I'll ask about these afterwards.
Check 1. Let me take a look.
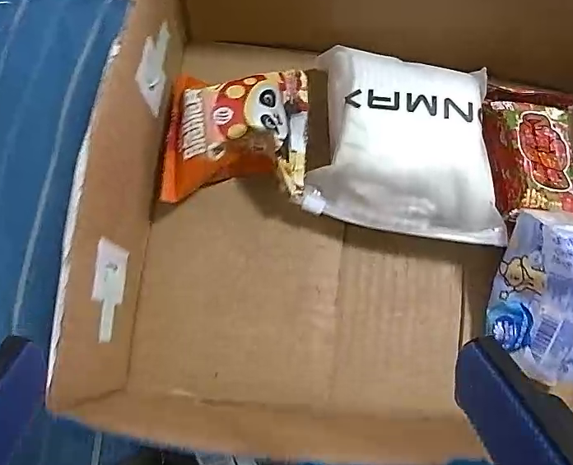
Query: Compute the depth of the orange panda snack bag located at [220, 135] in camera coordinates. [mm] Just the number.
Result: 297
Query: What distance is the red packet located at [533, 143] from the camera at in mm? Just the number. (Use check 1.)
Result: 317
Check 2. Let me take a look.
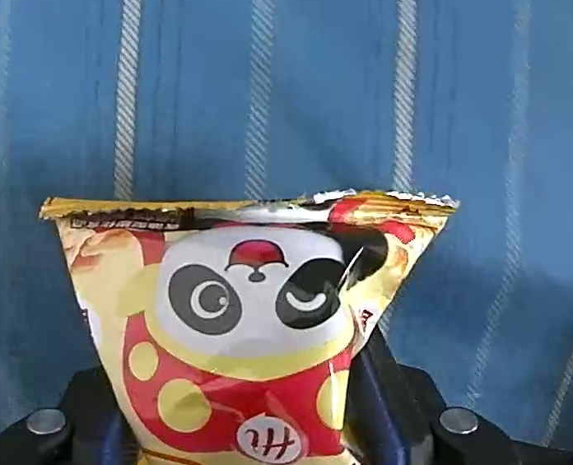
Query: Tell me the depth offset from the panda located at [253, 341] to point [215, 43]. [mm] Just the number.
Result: 37
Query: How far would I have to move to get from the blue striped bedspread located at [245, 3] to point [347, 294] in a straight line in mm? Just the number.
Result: 76
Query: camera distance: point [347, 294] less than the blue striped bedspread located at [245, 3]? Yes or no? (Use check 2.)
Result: yes
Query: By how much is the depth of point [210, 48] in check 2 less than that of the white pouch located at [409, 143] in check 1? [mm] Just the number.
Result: 175
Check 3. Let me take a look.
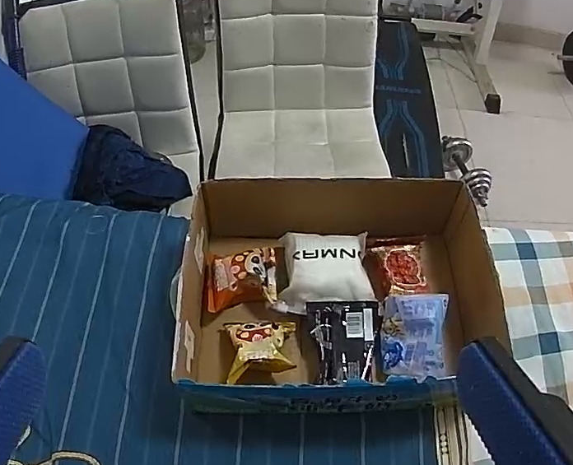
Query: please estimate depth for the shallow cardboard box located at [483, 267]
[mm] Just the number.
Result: 557
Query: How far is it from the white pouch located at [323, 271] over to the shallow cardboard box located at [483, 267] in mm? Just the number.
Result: 195
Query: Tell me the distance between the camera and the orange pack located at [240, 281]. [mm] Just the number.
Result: 623
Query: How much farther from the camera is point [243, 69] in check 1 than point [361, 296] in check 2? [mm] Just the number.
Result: 250
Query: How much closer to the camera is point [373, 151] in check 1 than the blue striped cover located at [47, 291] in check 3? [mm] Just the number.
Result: 330
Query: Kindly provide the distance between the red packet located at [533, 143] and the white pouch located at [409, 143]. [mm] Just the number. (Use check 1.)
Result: 101
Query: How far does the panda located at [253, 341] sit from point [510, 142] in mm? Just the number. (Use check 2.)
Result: 96
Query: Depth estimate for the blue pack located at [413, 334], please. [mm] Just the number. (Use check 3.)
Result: 570
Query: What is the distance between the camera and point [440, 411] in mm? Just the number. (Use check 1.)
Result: 303
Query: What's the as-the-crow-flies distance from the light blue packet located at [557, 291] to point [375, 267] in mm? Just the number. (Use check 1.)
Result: 120
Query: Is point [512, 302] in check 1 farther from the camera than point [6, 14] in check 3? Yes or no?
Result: no
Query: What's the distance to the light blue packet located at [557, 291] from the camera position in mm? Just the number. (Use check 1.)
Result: 282
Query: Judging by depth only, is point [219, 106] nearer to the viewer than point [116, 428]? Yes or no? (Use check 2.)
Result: no
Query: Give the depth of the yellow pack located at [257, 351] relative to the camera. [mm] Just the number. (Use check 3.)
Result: 555
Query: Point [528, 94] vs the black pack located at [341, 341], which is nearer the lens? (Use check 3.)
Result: black pack located at [341, 341]
